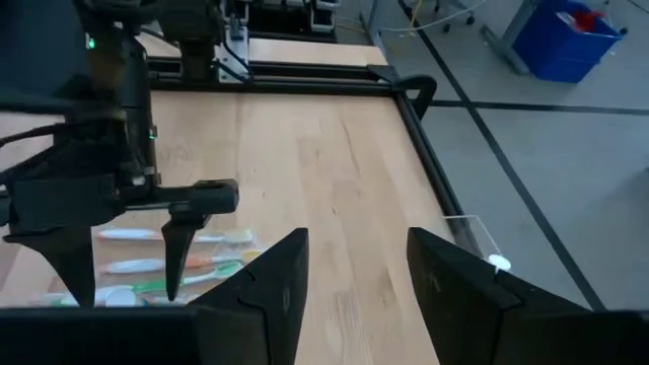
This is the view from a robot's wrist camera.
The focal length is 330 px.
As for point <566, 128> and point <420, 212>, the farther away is point <566, 128>.
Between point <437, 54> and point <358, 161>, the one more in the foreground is point <358, 161>.
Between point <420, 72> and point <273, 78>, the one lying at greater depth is point <420, 72>.
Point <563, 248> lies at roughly 1.56 m from the camera.
